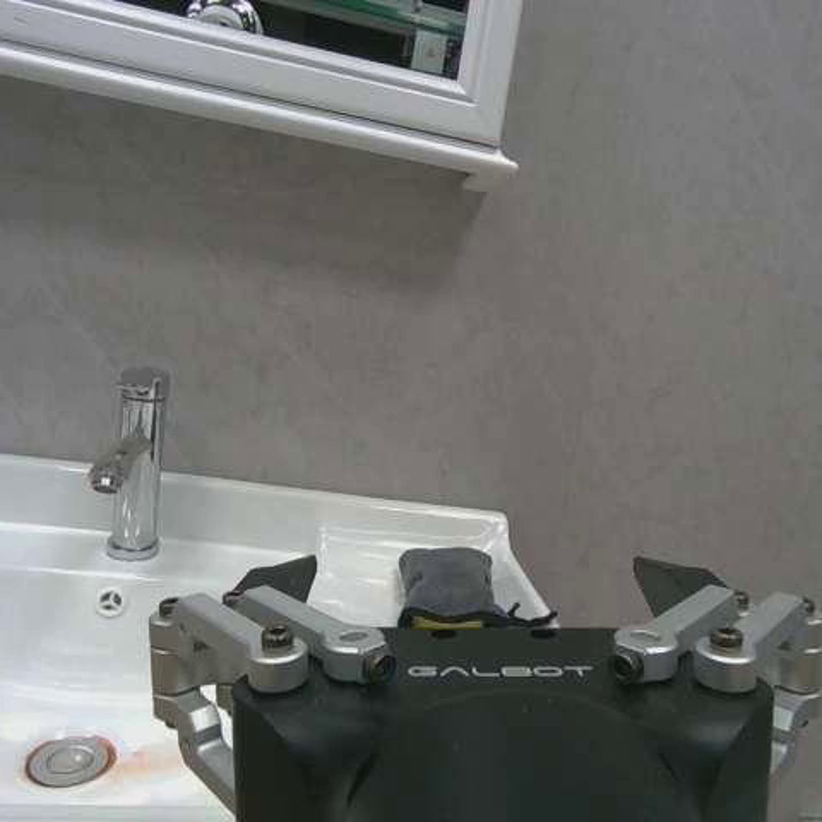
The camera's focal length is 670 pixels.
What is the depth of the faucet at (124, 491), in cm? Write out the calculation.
Physical span ~ 19.6 cm
Edge pixels: (120, 559), (132, 369)
Span in the image = sqrt((132 - 120)**2 + (559 - 369)**2) = 190 px
Depth = focal length * physical span / span in the image = 670 * 19.6 / 190 = 69.1 cm
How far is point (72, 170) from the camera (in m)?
0.680
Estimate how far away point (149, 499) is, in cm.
67.5
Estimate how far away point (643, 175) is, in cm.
78.0
